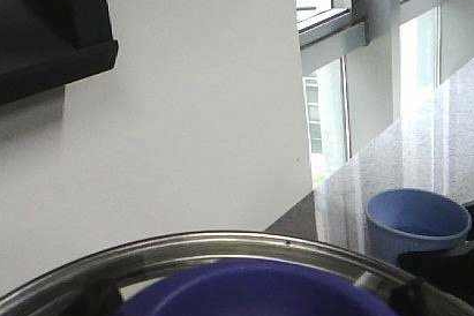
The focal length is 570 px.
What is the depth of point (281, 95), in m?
0.792
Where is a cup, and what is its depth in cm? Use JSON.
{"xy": [411, 219], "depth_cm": 51.2}
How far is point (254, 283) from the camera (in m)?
0.101
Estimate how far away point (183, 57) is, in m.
0.619
